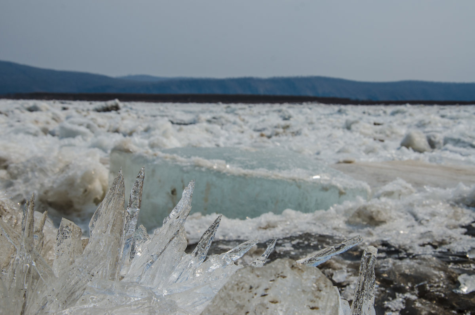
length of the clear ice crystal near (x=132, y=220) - 7 inches
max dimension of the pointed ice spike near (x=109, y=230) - 7 inches
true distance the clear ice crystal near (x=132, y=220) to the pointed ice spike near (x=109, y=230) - 2 inches
